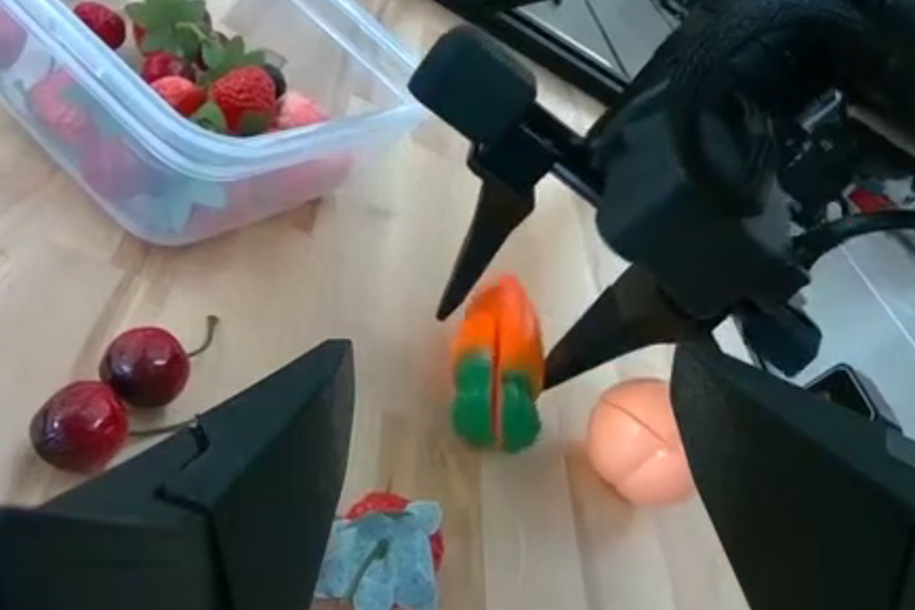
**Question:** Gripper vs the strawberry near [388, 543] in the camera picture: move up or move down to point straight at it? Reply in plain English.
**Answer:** Shift down.

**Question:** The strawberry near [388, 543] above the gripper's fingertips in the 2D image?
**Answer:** No.

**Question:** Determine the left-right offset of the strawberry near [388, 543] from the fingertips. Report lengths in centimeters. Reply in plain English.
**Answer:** 3.0 cm left, more or less.

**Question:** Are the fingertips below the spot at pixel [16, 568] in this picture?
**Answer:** No.

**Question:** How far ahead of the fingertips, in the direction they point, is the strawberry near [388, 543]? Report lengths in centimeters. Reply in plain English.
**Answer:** The strawberry near [388, 543] is 6.0 cm ahead.

